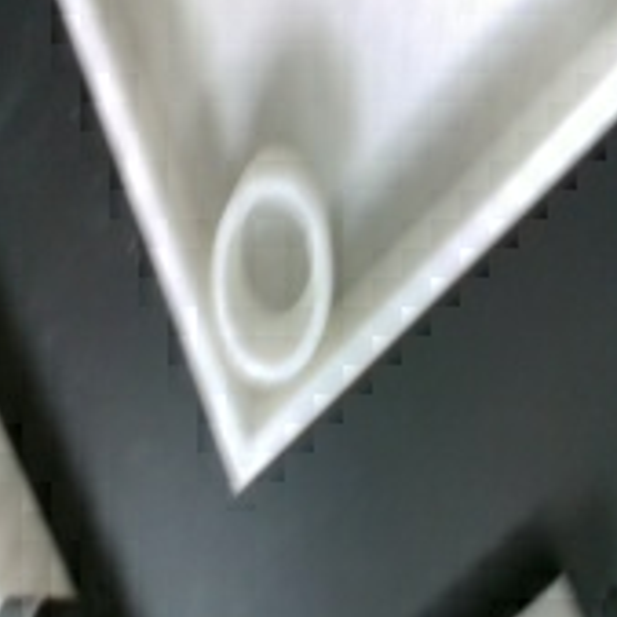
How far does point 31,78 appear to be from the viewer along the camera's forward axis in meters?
0.175

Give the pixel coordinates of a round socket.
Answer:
(271, 257)

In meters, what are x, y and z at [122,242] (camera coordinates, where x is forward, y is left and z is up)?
(0.182, 0.058, 0.012)

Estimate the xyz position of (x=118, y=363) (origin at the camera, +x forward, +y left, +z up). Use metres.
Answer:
(0.188, 0.062, -0.010)

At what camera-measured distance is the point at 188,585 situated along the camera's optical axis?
7.93 inches

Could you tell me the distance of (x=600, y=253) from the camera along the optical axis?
18.6 centimetres

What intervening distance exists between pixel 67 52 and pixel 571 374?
0.169m

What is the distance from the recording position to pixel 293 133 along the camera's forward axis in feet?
0.577

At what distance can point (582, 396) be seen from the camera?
0.193 metres

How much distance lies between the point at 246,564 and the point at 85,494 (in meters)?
0.055

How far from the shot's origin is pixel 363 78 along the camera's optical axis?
174 millimetres

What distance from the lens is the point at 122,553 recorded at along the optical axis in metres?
0.199

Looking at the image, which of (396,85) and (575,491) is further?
(575,491)

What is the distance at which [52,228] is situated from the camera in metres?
0.182

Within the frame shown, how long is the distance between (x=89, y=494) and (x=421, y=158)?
0.125m

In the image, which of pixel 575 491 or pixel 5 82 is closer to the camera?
pixel 5 82

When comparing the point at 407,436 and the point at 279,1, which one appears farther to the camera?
the point at 407,436

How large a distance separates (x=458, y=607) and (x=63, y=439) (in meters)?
0.139
